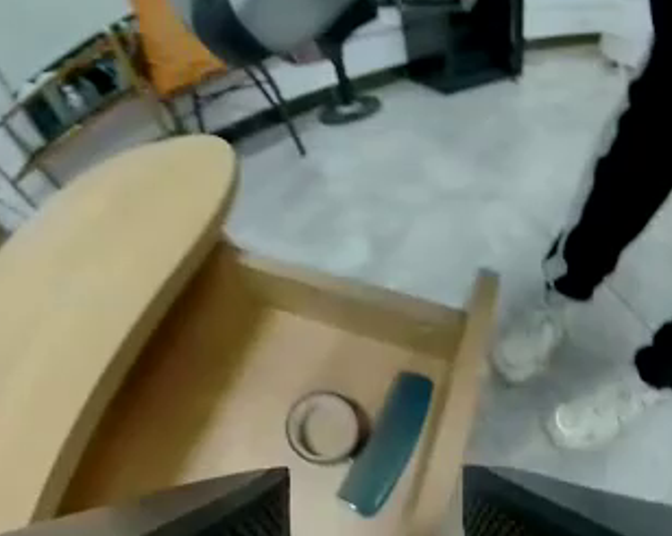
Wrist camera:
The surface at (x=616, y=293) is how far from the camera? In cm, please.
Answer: Around 54.6 cm.
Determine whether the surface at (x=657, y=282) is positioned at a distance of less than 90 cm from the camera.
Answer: yes
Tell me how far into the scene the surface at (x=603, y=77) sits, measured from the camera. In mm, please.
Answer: Close to 1251 mm.
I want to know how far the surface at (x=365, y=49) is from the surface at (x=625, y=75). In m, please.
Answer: About 1.344 m apart.
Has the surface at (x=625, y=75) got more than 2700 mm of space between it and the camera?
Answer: no
